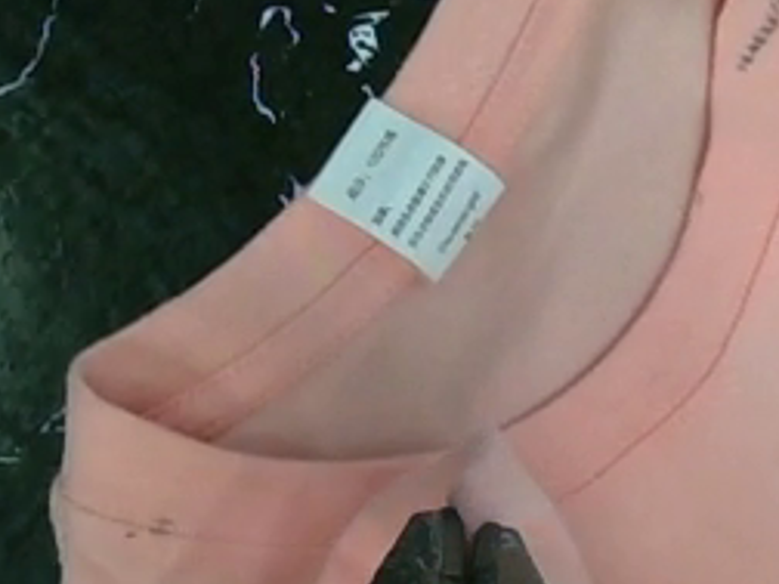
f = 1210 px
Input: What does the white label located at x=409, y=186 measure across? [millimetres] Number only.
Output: 31
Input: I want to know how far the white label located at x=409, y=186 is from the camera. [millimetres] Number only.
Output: 240
